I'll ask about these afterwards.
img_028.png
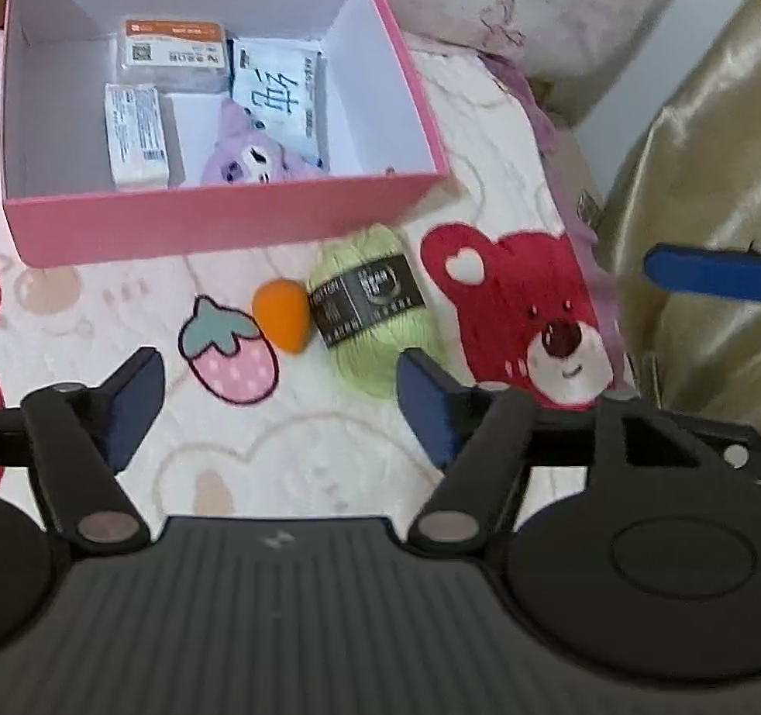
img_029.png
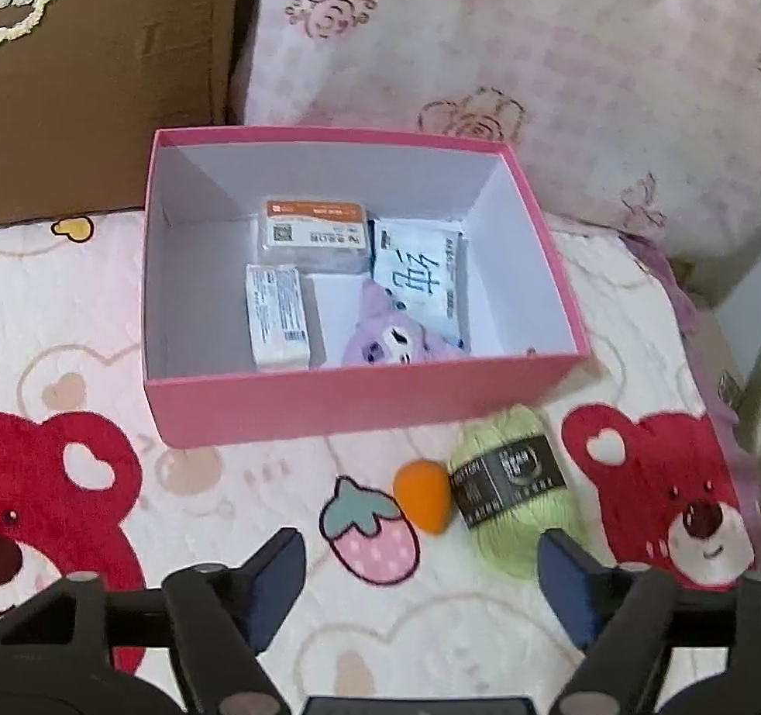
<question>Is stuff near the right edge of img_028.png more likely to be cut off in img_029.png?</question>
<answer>yes</answer>
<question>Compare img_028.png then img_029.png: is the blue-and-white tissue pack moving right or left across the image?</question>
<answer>right</answer>
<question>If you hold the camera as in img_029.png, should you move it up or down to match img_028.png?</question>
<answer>down</answer>
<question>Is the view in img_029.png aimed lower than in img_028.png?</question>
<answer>no</answer>
